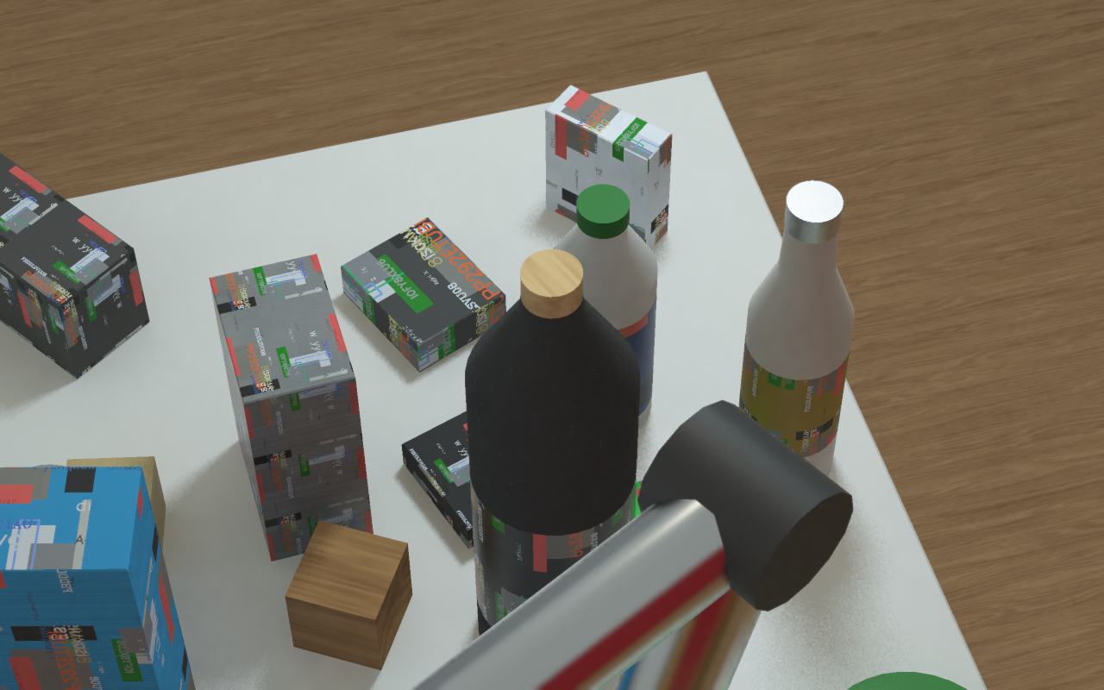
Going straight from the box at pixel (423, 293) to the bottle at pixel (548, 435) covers 0.35 meters.
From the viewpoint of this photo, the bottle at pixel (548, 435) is 1.13 meters away.
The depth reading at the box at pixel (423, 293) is 1.47 meters.
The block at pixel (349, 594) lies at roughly 1.29 meters from the camera.
